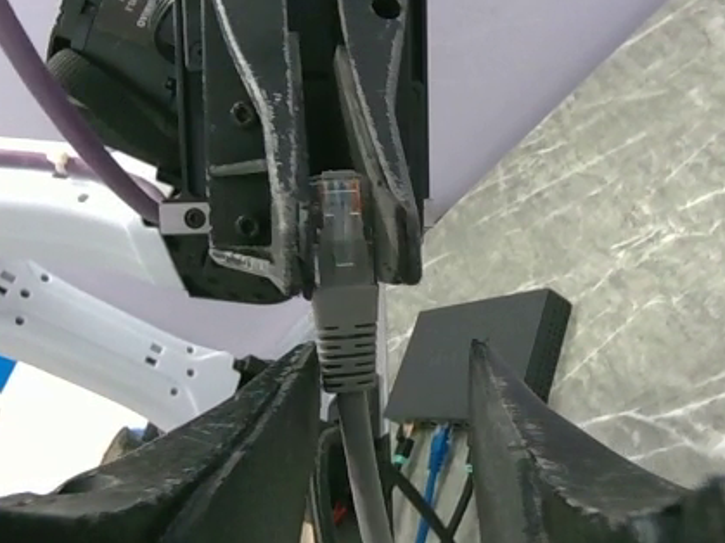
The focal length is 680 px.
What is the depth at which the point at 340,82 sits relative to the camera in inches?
5.94

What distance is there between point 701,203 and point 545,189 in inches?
6.73

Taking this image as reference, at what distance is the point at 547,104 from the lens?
687 mm

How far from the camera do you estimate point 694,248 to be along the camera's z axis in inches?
16.17

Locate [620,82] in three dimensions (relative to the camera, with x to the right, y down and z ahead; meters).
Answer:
(0.222, -0.163, 0.570)

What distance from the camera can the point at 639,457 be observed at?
37.0cm

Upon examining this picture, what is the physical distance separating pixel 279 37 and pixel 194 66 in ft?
0.136

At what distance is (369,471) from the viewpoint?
14.6cm

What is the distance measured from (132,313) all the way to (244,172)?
0.690 metres

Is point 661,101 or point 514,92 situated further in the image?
point 514,92

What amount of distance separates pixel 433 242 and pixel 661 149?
27.1cm

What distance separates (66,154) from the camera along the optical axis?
34.8 centimetres

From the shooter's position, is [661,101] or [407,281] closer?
[407,281]

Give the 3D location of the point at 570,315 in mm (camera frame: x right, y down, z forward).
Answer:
(148, 31, 476)

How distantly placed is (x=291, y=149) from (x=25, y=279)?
1.236 feet

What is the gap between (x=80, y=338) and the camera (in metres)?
0.467

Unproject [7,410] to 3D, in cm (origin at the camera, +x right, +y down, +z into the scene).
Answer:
(-150.4, 59.3, 300.3)

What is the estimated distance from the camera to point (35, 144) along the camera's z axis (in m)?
0.357

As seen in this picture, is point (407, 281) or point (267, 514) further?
point (407, 281)

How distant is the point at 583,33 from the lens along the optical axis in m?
0.640

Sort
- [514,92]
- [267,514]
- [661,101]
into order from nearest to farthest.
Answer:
[267,514] < [661,101] < [514,92]

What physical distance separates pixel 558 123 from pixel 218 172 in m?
0.502

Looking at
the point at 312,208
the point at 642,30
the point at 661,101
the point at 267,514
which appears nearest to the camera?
the point at 267,514
